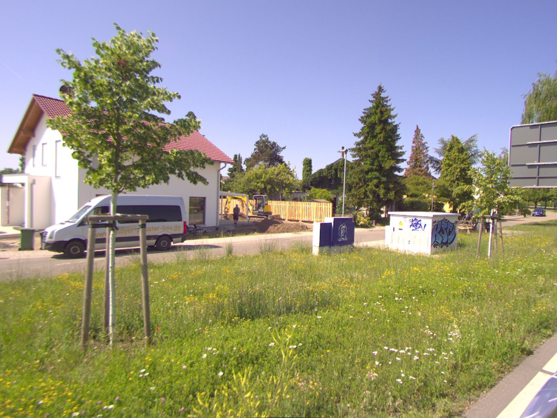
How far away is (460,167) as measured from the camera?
4581cm

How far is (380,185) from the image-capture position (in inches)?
1307

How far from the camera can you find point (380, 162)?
109 feet

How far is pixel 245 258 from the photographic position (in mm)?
13117

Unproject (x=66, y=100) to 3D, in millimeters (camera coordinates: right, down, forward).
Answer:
(-2532, -1251, 4179)

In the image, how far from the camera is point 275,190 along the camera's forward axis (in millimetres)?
38865

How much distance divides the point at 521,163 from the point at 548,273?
26.2 ft

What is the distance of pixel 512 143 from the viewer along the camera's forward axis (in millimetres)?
14045

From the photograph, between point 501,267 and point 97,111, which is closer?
point 97,111

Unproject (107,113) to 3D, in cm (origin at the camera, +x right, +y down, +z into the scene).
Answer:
(-220, -119, 448)

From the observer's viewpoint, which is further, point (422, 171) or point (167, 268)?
point (422, 171)

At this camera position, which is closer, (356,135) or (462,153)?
(356,135)

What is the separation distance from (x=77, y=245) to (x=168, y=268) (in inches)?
224

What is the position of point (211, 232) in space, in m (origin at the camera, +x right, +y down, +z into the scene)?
(-5.14, 1.72, 26.60)

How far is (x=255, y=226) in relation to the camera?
29.2 metres

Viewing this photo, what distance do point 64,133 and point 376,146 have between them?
105 ft

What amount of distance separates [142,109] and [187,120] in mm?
1047

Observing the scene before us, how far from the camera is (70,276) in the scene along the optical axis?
9968 millimetres

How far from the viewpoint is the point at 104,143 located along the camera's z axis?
15.3 feet

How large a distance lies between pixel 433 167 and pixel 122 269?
5274cm

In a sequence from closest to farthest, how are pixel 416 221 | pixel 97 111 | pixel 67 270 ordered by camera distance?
pixel 97 111
pixel 67 270
pixel 416 221

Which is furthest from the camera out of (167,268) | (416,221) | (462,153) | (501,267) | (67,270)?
(462,153)

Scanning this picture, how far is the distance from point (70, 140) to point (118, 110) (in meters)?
0.78
